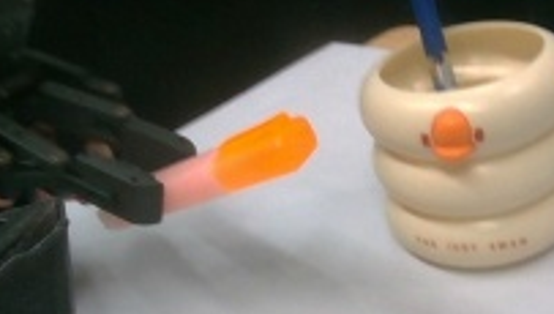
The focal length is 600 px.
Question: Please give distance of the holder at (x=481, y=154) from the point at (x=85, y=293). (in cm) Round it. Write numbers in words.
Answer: Twenty-seven centimetres

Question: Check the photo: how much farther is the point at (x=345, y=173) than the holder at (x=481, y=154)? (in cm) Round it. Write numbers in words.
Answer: Sixteen centimetres

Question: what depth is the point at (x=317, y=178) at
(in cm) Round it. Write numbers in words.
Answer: Forty-two centimetres

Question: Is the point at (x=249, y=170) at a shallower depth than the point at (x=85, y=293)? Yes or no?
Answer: Yes

